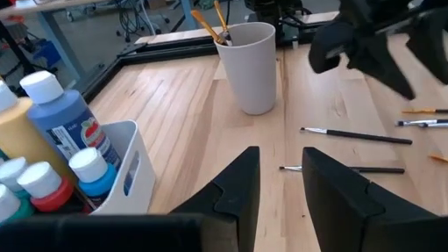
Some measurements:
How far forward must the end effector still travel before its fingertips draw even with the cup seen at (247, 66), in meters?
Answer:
0.274 m
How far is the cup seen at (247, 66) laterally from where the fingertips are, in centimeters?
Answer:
left 2.3 cm
